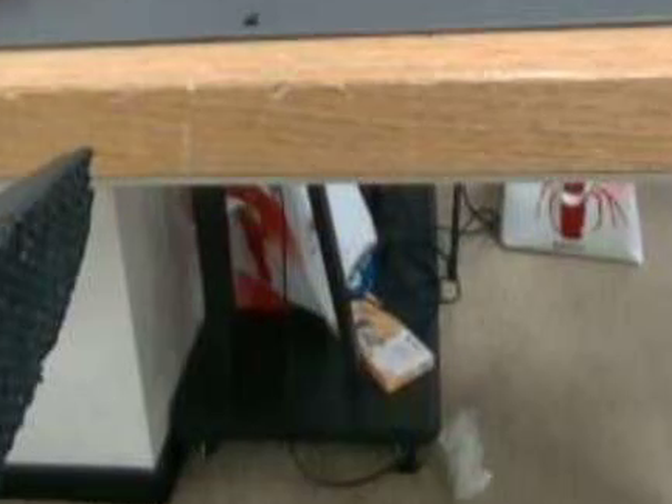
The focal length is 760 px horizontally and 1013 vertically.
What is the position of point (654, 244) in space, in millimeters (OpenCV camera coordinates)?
(679, -14, 1607)

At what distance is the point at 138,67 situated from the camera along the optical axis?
209 mm

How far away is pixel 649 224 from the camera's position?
1.666 m

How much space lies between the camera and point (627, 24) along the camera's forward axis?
0.662 ft

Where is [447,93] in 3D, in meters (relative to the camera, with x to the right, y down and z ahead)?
(0.028, -0.030, 0.186)

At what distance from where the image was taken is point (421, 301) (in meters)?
1.401

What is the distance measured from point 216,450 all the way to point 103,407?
0.198 m

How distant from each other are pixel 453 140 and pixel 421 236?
1.382 metres

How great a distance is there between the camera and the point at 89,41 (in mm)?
227

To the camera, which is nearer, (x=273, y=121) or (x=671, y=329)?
(x=273, y=121)

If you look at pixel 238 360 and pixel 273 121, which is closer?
pixel 273 121

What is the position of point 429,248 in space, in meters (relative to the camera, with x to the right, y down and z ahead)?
(0.187, -0.007, 1.518)

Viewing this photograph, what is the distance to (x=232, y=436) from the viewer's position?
1.210m

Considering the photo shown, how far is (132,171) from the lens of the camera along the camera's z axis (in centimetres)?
20.7

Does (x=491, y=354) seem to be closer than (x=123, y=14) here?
No

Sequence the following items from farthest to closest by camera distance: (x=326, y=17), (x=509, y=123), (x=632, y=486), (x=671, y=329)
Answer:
(x=671, y=329), (x=632, y=486), (x=326, y=17), (x=509, y=123)

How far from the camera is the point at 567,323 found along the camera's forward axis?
1.433 m

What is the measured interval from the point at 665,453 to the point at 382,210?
65.7 centimetres

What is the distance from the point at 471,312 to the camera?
1.473m

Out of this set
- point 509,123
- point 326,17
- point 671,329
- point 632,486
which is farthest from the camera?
point 671,329

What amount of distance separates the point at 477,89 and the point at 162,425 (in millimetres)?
1099

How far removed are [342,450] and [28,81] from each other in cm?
107.7

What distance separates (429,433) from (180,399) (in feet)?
1.324
